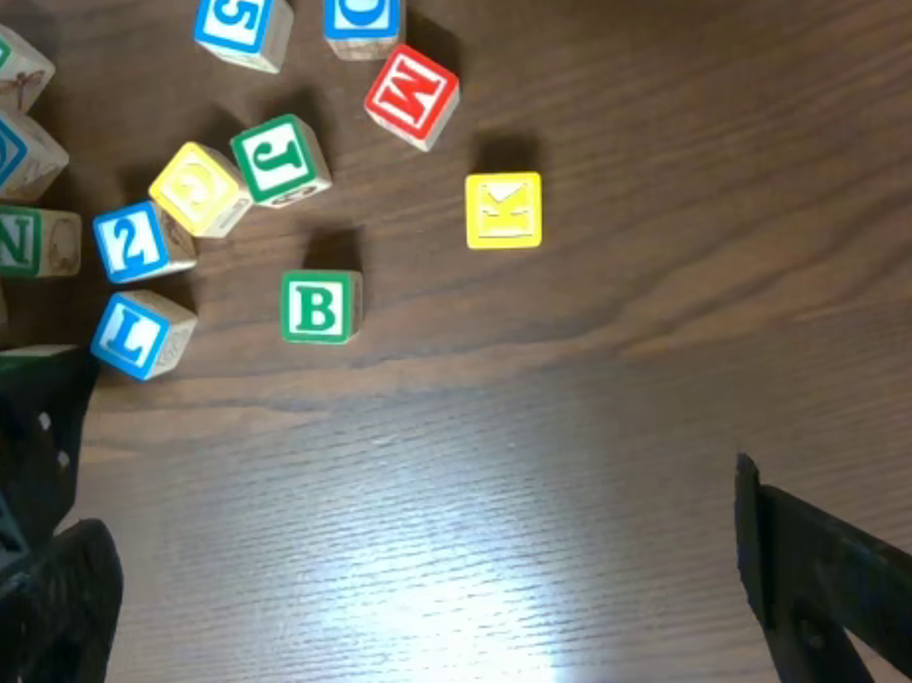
Would you mind estimating how wide the yellow block at (505, 193) is? Tell me briefly. Roughly 30 millimeters.
What distance separates the yellow cube at (199, 191) from the yellow block at (505, 193)? Tell me briefly. approx 130 millimeters
